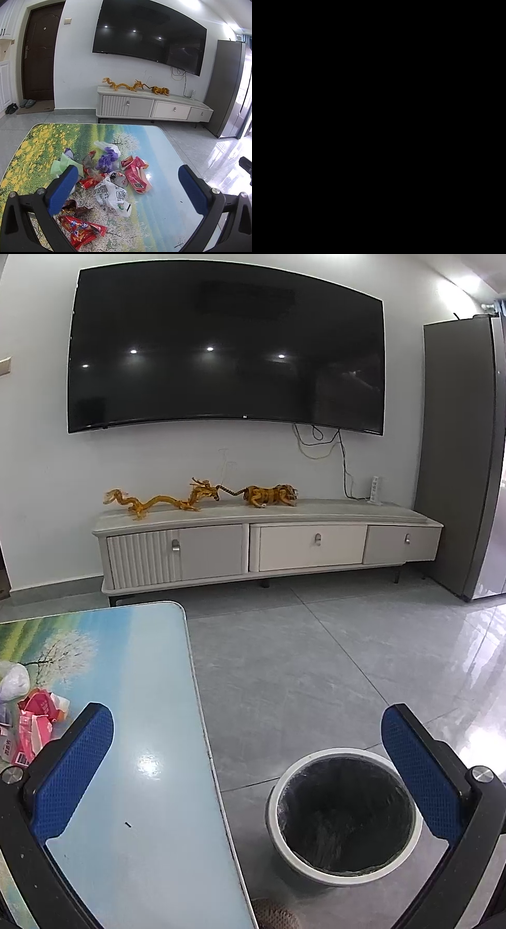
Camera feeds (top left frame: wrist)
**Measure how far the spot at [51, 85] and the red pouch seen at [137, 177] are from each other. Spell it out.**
Two hundred nineteen centimetres

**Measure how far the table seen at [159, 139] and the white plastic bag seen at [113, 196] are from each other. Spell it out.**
Thirty-two centimetres

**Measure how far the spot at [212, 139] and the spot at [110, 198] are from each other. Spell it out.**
One hundred ninety-two centimetres

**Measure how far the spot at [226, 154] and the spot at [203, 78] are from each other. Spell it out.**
One hundred thirty centimetres

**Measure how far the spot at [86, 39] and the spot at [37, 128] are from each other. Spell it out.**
One hundred twenty-two centimetres

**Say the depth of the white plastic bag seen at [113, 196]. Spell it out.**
Twenty centimetres

